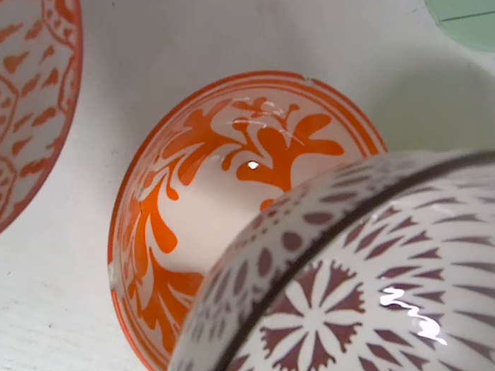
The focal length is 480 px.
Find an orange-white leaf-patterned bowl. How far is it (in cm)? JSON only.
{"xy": [264, 129], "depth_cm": 19.4}
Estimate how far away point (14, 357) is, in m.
0.205
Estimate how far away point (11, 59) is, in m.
0.143
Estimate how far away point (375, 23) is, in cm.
24.1
